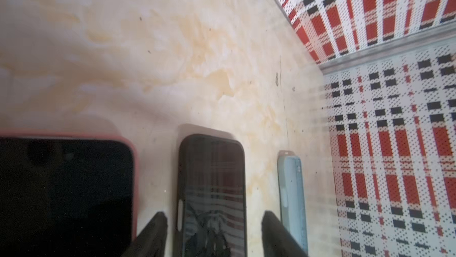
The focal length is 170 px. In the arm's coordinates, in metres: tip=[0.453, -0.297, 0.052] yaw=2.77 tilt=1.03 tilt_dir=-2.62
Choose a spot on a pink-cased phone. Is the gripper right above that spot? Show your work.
Pink-cased phone: at (45, 198)
Where the gripper would land: (184, 216)
Offset right in the image ≈ -0.069 m
Offset up in the image ≈ 0.016 m
Image right, in the arm's axes = (cos(yaw), sin(yaw)) = (cos(2.77), sin(2.77)) = (-0.932, 0.363)
Image up, in the arm's axes = (-sin(yaw), cos(yaw)) = (-0.363, -0.932)
Move = offset right * image right + offset up * image up = -0.069 * (-0.932, 0.363) + 0.016 * (-0.363, -0.932) = (0.059, -0.040) m
Target = tip + move = (0.453, -0.297) + (0.059, -0.040) = (0.512, -0.337) m
Length of the move = sqrt(0.059^2 + (-0.040)^2) = 0.071 m
Lined up (within 0.02 m)? 0.071 >= 0.02, so no
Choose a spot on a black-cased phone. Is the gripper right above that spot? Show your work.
Black-cased phone: at (212, 198)
Where the gripper would land: (184, 216)
Offset right in the image ≈ 0.026 m
Offset up in the image ≈ 0.009 m
Image right, in the arm's axes = (cos(yaw), sin(yaw)) = (cos(2.77), sin(2.77)) = (-0.932, 0.363)
Image up, in the arm's axes = (-sin(yaw), cos(yaw)) = (-0.363, -0.932)
Move = offset right * image right + offset up * image up = 0.026 * (-0.932, 0.363) + 0.009 * (-0.363, -0.932) = (-0.027, 0.001) m
Target = tip + move = (0.453, -0.297) + (-0.027, 0.001) = (0.426, -0.296) m
Length of the move = sqrt((-0.027)^2 + 0.001^2) = 0.027 m
Lined up (within 0.02 m)? 0.027 >= 0.02, so no
